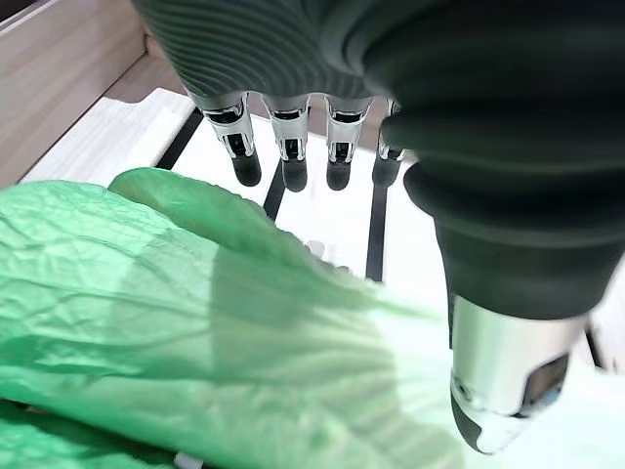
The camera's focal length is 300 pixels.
Q: Need depth of the spot at (91, 289) from the camera. Roughly is fine.
A: 0.10 m.
Q: Let me check the distance from the spot at (497, 438) to the spot at (303, 129). Roughly is fine.
A: approx 0.13 m
Q: What depth does the camera see the spot at (303, 129) at? Roughly is fine.
A: It's roughly 0.14 m from the lens.
Q: how far is it the spot at (162, 337) to the spot at (284, 371)
Roughly is fine.
A: About 0.04 m, straight-line.
Q: Please compute the straight-line distance between the spot at (140, 362) and the spot at (91, 289). Roughly is fine.
A: 0.03 m
Q: From the camera, how far is the spot at (162, 337)? Roughly is fine.
A: Depth: 0.09 m.
